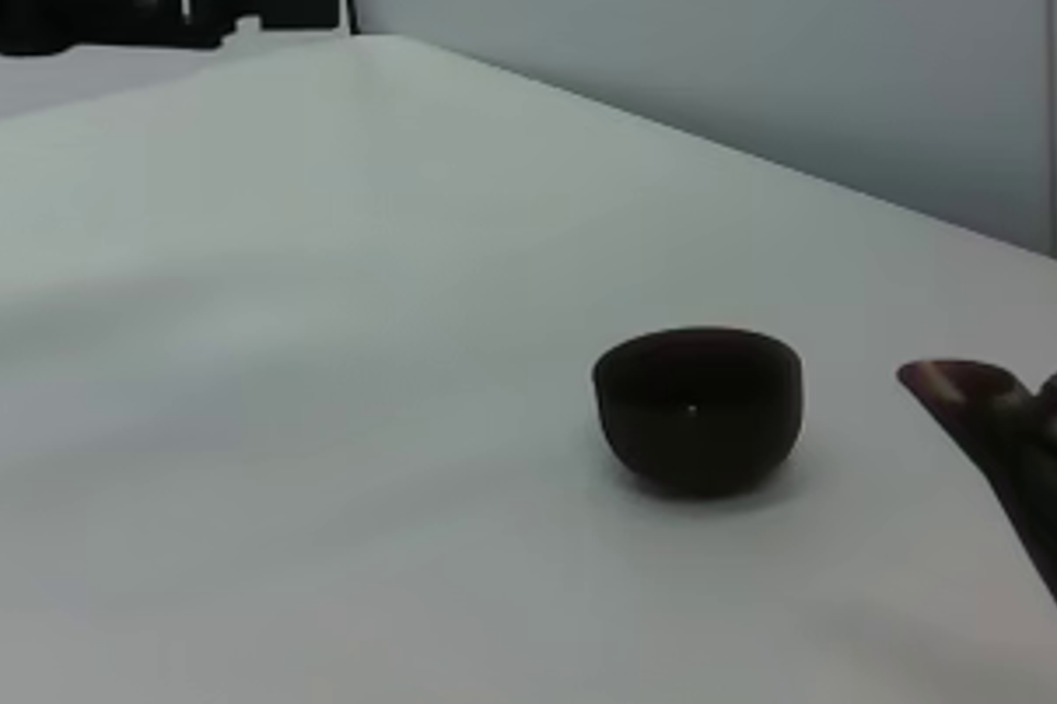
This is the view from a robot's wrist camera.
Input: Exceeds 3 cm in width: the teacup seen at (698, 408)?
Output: Yes
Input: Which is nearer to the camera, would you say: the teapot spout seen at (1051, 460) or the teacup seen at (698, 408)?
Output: The teapot spout sits closer.
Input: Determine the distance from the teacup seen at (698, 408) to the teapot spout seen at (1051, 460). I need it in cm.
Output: ~17.1 cm
